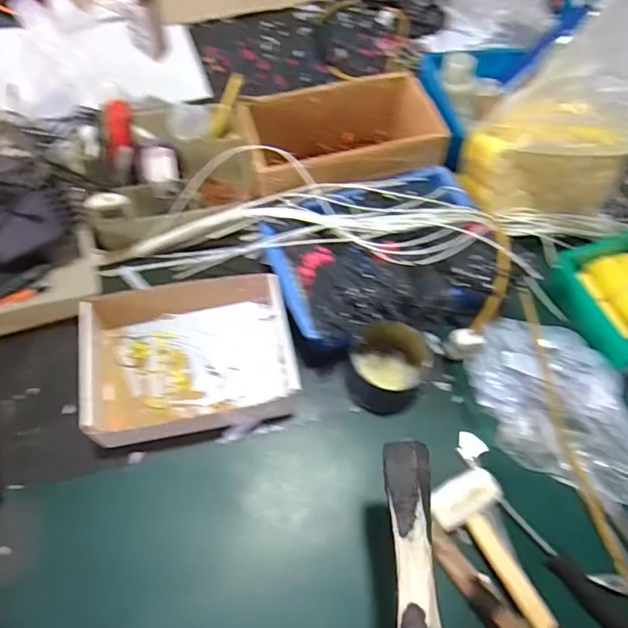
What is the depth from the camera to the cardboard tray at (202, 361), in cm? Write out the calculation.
Opposite edges: (78, 377), (293, 341)
True size across the view ≈ 27.5 cm
Size in pixels = √((293 − 78)² + (377 − 341)²) = 218 px
Focal length ≈ 520 px
Depth = focal length × true size / size in pixels = 520 × 27.5 / 218 = 65.6 cm
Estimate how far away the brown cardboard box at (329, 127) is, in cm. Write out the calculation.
Opposite edges: (251, 153), (442, 119)
True size across the view ≈ 29.9 cm
Size in pixels = √((442 − 251)² + (153 − 119)²) = 194 px
Depth = focal length × true size / size in pixels = 520 × 29.9 / 194 = 80.1 cm
